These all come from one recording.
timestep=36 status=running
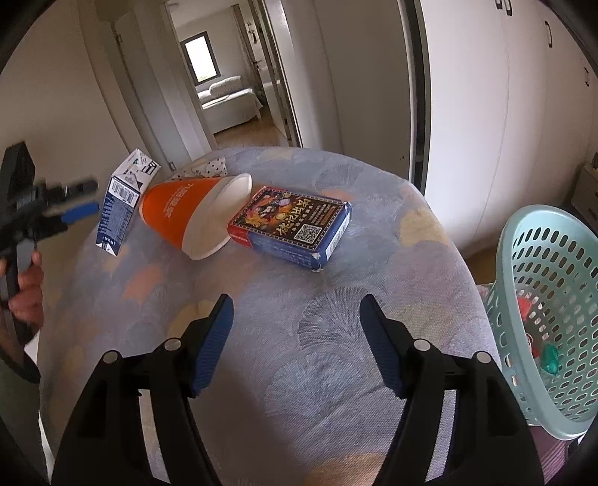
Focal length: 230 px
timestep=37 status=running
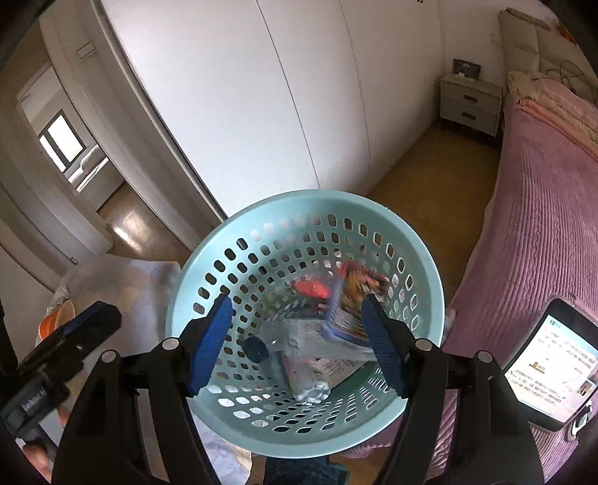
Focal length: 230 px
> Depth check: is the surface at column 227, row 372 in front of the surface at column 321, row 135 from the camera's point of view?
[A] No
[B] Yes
[B] Yes
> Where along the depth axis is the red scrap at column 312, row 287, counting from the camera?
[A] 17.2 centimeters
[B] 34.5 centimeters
[B] 34.5 centimeters
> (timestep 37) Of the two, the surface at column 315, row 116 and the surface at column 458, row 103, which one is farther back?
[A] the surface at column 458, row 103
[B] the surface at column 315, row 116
[A] the surface at column 458, row 103
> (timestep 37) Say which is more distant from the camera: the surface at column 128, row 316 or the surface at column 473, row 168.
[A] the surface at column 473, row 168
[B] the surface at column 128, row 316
[A] the surface at column 473, row 168
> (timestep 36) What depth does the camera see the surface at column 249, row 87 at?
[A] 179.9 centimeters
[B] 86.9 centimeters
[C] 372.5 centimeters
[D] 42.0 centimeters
[C] 372.5 centimeters
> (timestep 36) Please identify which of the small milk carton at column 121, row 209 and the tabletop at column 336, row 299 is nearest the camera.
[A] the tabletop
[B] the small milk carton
[A] the tabletop
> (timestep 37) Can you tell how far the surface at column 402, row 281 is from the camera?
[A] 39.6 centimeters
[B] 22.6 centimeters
[B] 22.6 centimeters
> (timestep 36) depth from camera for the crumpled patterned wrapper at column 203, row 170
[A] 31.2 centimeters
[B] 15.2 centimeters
[A] 31.2 centimeters
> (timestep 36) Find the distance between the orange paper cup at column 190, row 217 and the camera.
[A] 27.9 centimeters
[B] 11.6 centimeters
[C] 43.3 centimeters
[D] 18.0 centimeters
[D] 18.0 centimeters
